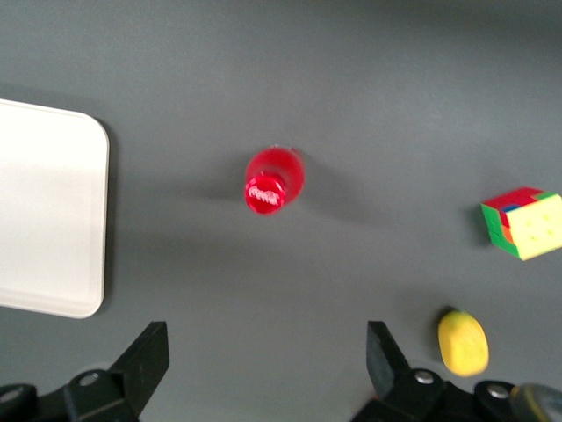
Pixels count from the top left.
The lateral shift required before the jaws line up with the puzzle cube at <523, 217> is 10.5 inches to the right.
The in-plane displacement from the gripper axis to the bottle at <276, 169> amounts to 0.1 inches to the right and 2.8 inches up.
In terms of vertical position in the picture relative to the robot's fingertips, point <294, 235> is further up.
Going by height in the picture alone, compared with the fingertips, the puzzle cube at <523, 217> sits higher.
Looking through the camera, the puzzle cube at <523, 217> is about 14.2 inches away.
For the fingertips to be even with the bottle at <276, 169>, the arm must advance 4.2 inches.
